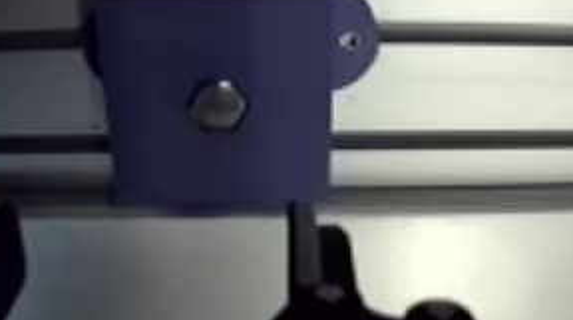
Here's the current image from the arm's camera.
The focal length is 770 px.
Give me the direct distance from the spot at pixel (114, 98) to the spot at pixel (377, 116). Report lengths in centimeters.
12.5 centimeters
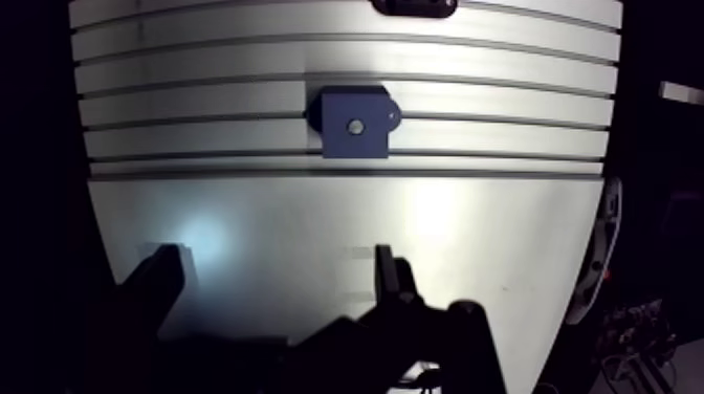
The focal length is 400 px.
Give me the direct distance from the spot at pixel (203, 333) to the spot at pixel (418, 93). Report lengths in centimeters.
52.0 centimeters
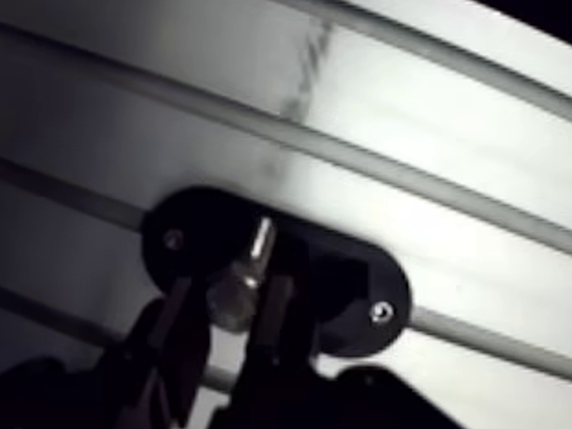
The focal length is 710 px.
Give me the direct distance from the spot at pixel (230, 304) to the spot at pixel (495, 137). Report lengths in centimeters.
13.5 centimeters
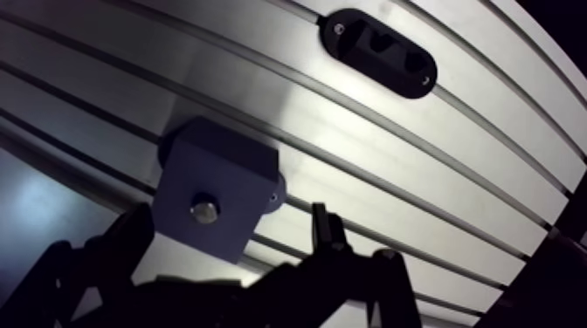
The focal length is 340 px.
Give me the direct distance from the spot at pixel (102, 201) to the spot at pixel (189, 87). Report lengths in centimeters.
14.3 centimeters
